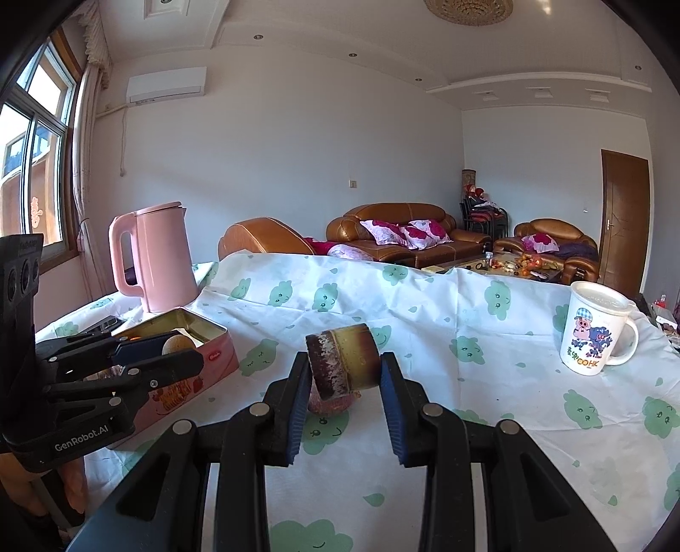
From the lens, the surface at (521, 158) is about 3.06 m away.
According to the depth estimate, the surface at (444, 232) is 3.07 m from the camera.
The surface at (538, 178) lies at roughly 2.92 m from the camera.
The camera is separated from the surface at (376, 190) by 3.13 m.
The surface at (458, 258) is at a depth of 2.76 m.
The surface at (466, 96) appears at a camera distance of 2.96 m.
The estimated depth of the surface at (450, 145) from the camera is 3.70 m.
